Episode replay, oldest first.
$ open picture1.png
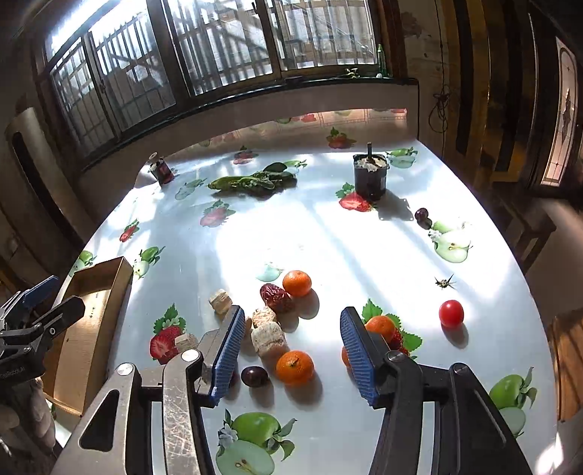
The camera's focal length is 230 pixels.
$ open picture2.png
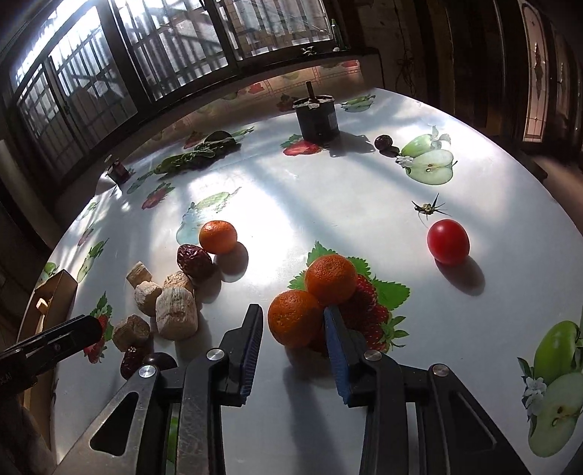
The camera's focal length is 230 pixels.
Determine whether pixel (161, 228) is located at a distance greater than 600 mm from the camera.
No.

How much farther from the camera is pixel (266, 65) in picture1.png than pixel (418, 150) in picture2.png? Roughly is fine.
833 mm.

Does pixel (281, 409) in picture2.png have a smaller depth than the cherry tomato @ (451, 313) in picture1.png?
Yes.

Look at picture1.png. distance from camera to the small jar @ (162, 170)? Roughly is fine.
~635 mm.

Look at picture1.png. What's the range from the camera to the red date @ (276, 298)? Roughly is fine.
~247 mm.

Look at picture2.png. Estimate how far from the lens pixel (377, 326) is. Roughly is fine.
~122 mm.

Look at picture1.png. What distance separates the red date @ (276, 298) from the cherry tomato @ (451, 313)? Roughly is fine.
~192 mm.

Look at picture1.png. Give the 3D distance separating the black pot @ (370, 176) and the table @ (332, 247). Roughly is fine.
~139 mm.

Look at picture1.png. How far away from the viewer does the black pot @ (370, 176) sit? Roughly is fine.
~356 mm.

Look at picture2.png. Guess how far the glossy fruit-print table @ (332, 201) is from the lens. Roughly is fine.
~211 mm.

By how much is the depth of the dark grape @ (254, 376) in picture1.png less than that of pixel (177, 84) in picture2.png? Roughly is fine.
850 mm.

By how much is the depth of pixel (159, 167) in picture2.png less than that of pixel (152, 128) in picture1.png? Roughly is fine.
759 mm.

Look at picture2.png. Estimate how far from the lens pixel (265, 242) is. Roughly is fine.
~197 mm.

